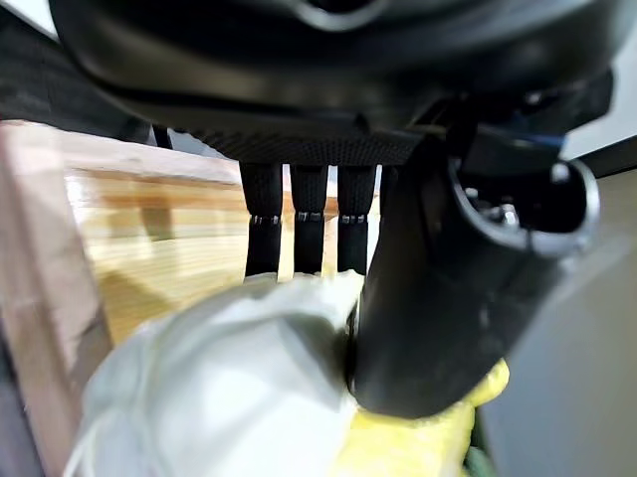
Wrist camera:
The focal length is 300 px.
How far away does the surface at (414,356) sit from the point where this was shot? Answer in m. 0.059 meters, roughly.
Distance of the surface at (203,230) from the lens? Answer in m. Estimated at 0.170 meters.
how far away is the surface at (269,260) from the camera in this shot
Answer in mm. Approximately 145 millimeters.
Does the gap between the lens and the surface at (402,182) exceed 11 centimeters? No.
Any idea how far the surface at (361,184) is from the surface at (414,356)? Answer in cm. Roughly 9.2 centimeters.
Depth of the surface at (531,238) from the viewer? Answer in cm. Depth: 4.2 centimeters.
